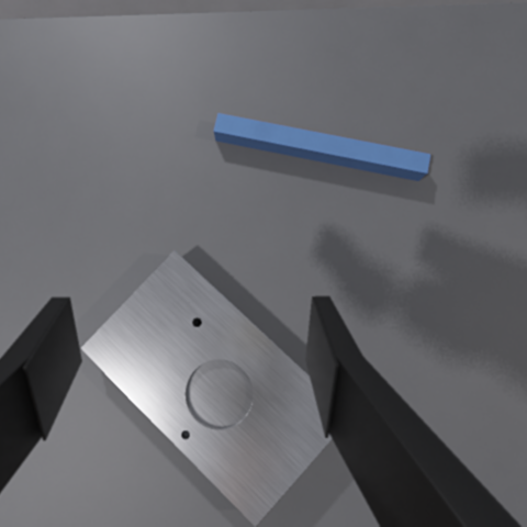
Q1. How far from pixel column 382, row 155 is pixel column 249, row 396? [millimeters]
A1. 215 mm

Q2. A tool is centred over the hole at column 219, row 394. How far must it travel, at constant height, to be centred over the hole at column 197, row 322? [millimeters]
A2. 54 mm

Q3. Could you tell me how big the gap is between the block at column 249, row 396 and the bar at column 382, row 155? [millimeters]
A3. 106 mm

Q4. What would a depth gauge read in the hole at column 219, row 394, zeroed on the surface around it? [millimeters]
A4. 6 mm

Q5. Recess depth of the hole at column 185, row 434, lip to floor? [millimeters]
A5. 9 mm

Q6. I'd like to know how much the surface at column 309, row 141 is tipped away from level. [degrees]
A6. 0 deg

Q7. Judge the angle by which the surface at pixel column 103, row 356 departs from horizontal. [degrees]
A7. 0 deg

